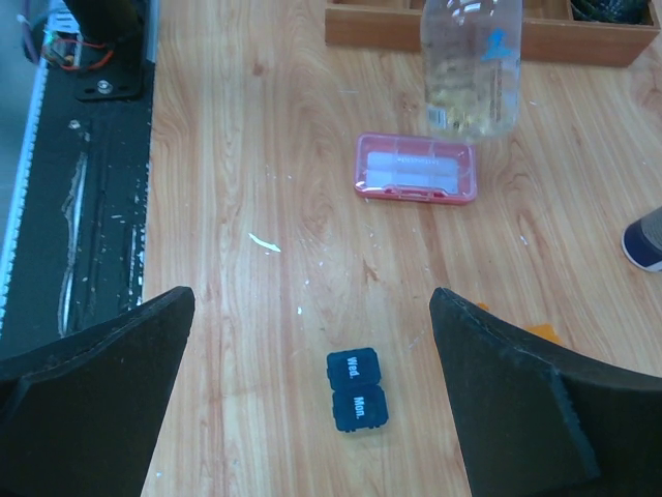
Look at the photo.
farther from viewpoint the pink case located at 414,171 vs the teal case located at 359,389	pink case
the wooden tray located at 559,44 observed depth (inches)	17.0
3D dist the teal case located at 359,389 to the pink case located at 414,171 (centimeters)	20.6
